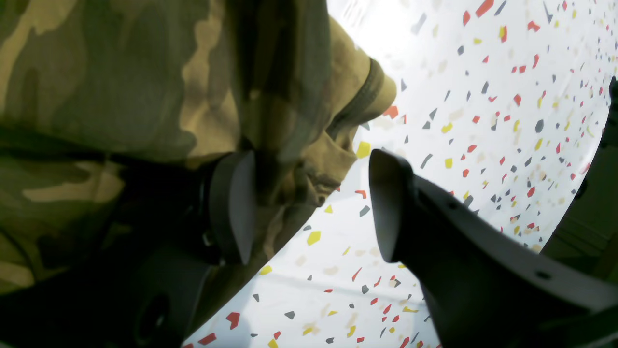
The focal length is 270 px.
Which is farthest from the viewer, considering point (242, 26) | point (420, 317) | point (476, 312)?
point (420, 317)

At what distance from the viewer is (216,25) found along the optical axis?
10.3cm

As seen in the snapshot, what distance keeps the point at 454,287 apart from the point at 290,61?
94 millimetres

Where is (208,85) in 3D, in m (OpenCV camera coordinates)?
(-0.040, -0.035, 0.104)

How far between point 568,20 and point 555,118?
10.1 cm

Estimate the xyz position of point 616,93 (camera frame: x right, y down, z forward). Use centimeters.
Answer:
(40.8, -10.7, 34.2)

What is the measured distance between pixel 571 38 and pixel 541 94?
60 mm

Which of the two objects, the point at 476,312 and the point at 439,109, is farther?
the point at 439,109

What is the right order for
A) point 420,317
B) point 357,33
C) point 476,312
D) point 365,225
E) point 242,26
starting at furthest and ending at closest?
point 420,317, point 365,225, point 357,33, point 242,26, point 476,312

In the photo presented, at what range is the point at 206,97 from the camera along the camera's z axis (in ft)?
0.34

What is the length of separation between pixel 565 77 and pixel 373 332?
1.089 ft

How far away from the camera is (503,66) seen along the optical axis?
22.4 cm

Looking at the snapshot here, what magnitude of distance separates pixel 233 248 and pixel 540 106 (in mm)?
334

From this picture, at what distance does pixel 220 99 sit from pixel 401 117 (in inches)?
5.21

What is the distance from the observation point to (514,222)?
0.33 meters

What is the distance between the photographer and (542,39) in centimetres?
23.6

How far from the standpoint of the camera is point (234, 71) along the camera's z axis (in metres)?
0.11

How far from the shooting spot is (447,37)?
18.5 cm

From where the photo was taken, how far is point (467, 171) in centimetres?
24.9

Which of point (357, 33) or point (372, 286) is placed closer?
point (357, 33)

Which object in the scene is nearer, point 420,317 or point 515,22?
point 515,22

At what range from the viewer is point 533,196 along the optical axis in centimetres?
32.7

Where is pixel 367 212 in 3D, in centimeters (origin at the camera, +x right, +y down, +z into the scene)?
(4.5, 3.0, 20.7)
